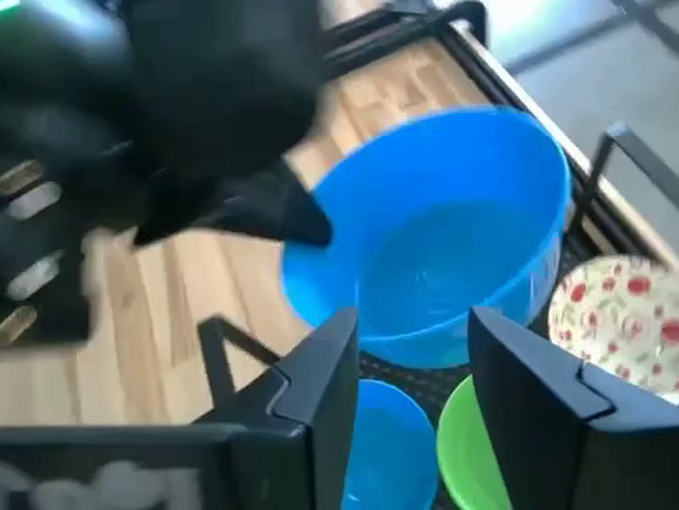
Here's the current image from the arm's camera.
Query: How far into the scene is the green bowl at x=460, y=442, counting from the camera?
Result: Roughly 13.9 inches from the viewpoint.
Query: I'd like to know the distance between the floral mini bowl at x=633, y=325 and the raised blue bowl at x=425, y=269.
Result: About 10.2 inches, straight-line.
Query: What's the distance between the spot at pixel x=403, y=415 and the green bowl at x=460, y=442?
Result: Just about 1.9 inches.
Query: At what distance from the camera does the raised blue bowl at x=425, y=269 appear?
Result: About 8.4 inches from the camera.
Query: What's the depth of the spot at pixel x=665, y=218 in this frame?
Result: Depth: 47.9 inches.
